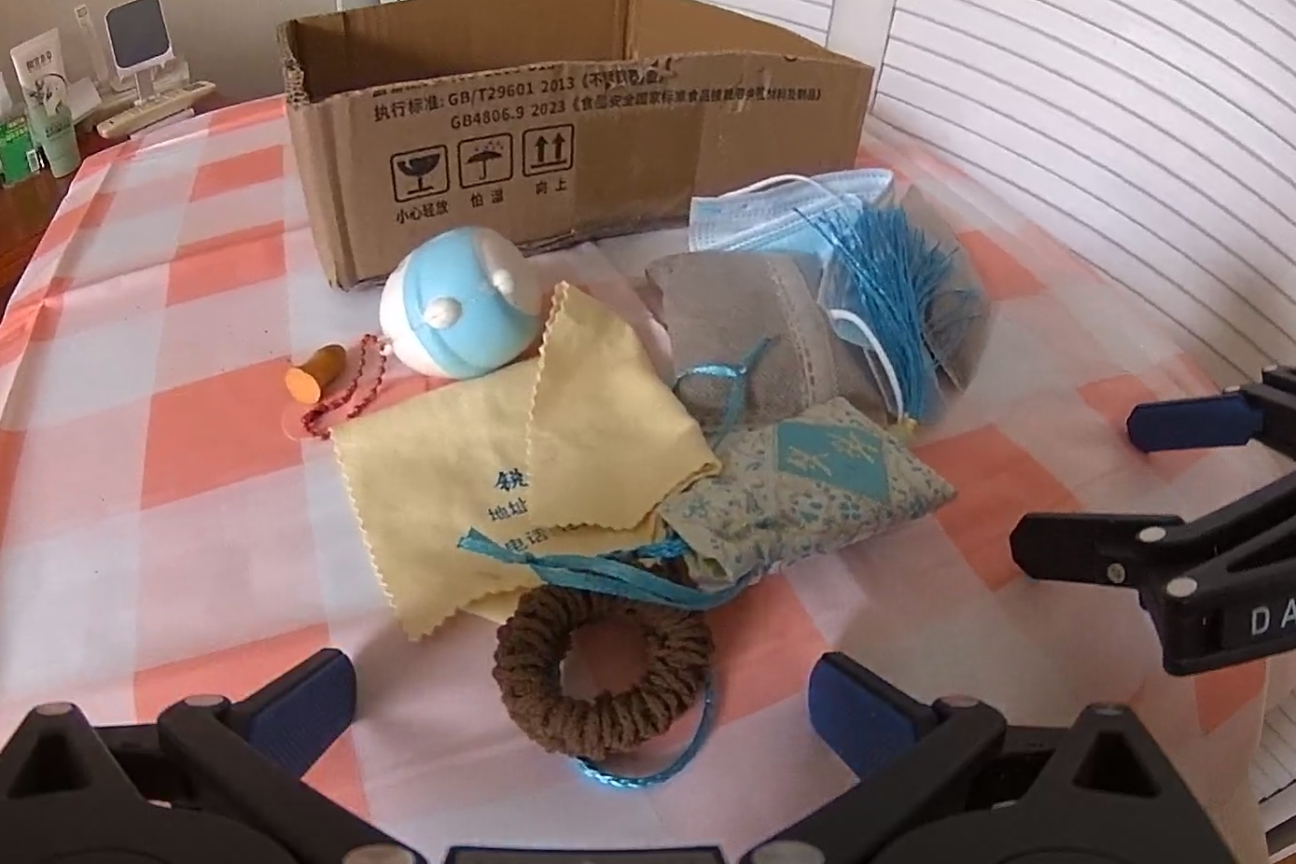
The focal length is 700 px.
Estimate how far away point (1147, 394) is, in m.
0.23
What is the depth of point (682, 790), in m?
0.14
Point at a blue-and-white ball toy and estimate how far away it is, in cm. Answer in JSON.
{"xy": [459, 306], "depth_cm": 18.5}
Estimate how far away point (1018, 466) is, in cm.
19.9
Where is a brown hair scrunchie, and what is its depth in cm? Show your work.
Position in the image: (599, 728)
Endpoints: (495, 657), (698, 696)
Size in the image = √((698 - 495)² + (696 - 657)²) = 207 px
Physical size ≈ 4.3 cm
Depth = focal length × physical size / size in the image = 700 × 4.3 / 207 = 14.5 cm
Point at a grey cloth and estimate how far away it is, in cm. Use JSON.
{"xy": [723, 302], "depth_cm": 22.0}
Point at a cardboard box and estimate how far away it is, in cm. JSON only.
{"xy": [547, 117], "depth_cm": 22.4}
